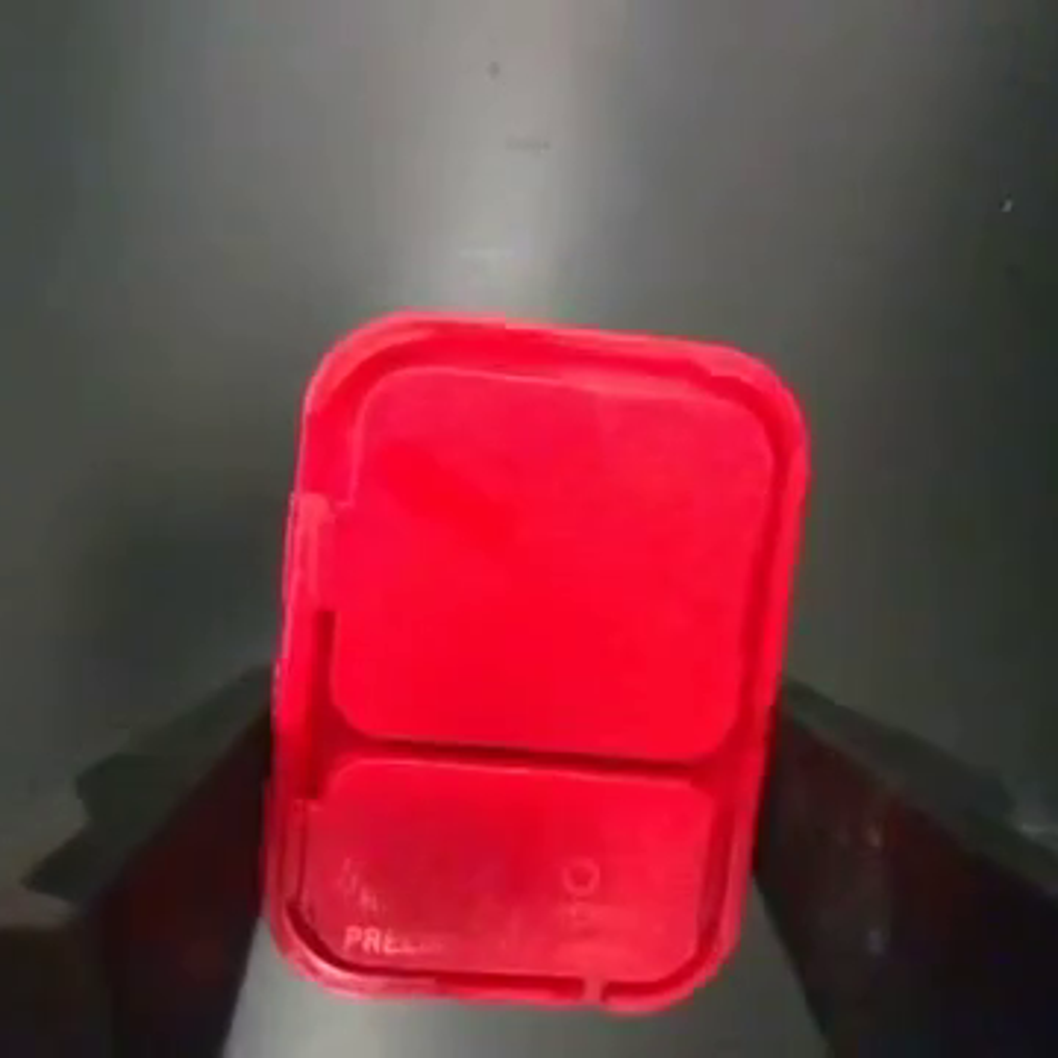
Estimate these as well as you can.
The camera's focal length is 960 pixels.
**Question:** Does the red spice tin seen at <536, 662> measure less than 3 inches from side to side? Answer yes or no.
**Answer:** yes

**Question:** Camera distance of the red spice tin seen at <536, 662>?
**Answer:** 3.5 inches

